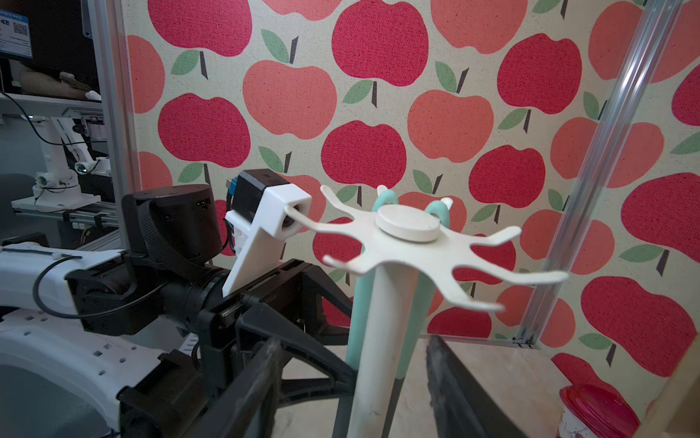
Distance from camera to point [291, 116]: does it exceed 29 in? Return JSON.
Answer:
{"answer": false}
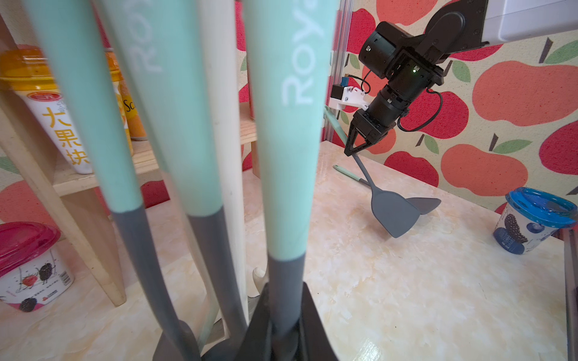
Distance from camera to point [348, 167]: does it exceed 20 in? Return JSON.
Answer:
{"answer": true}
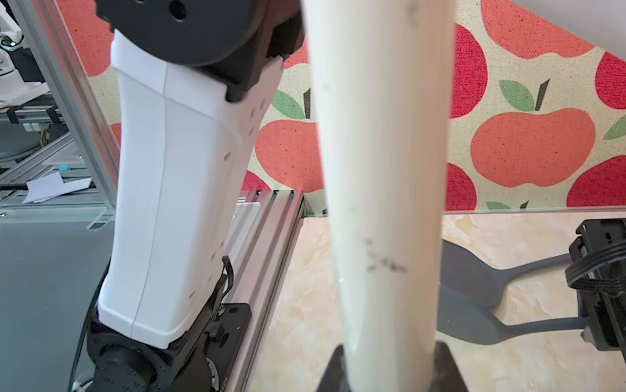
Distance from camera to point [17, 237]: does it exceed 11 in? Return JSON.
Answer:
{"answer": true}
